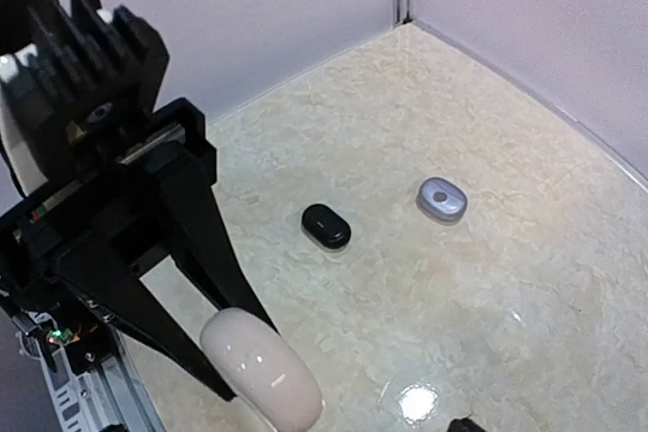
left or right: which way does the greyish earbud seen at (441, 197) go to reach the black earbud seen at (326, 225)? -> left
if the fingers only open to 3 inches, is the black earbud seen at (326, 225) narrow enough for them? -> yes
